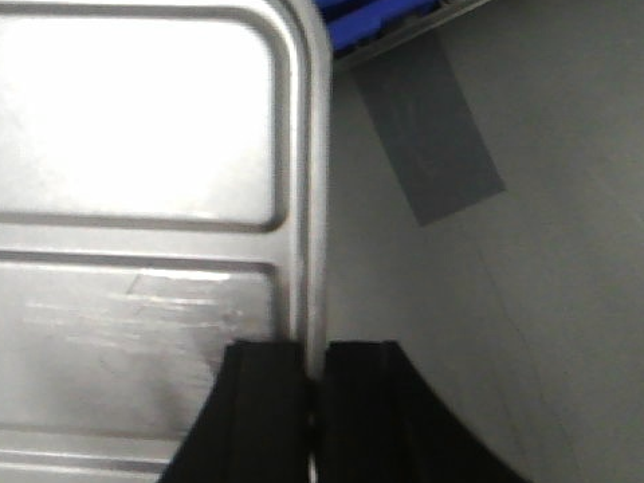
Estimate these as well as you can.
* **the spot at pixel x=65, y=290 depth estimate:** 13 centimeters
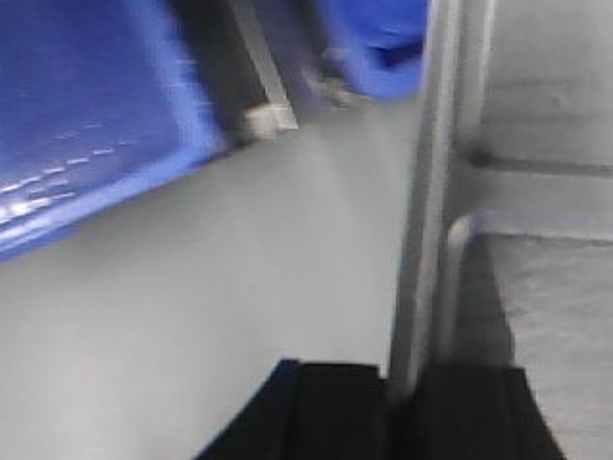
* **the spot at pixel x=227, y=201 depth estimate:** 95 centimeters
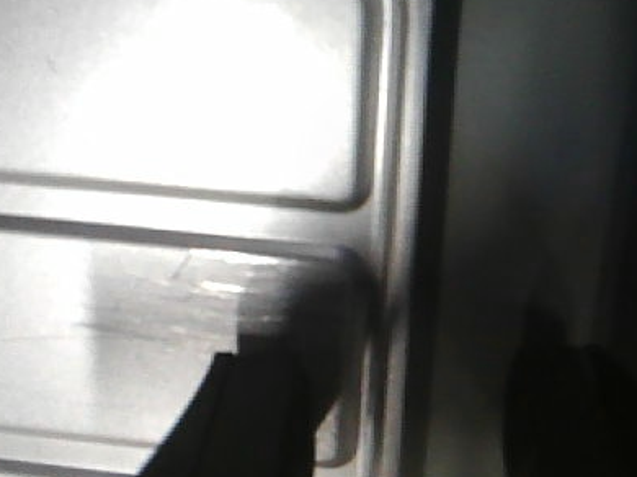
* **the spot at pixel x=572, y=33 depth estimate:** 11 centimeters
